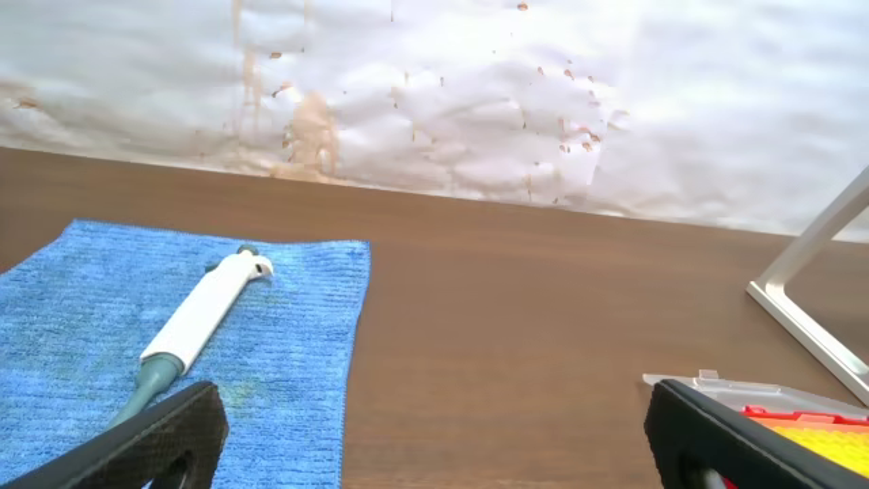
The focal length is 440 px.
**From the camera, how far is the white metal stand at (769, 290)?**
around 47.6 cm

